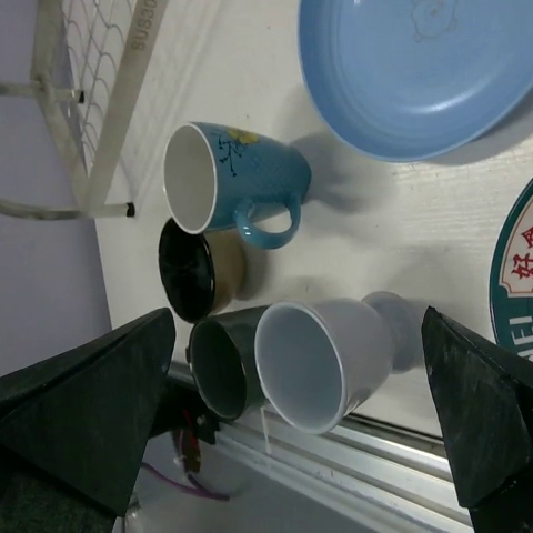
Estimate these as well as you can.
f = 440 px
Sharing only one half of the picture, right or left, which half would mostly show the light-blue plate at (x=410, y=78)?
right

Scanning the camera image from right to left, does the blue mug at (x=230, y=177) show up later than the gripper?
yes

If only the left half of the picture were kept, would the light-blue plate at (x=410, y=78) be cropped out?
yes

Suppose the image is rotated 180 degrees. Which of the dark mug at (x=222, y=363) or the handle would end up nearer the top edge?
the dark mug

